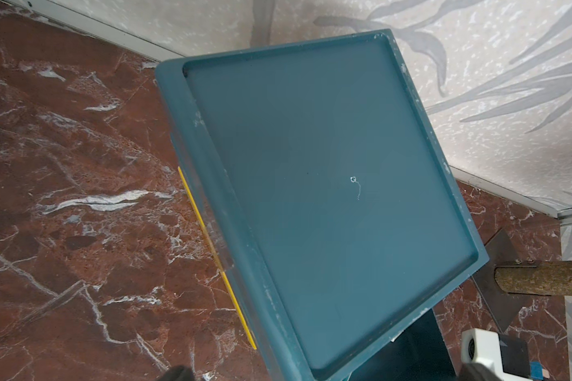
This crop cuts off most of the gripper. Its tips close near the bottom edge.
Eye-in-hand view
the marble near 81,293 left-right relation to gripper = Left
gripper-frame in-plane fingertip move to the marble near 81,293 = Left 267mm and down 111mm
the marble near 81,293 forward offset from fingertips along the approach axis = 173mm
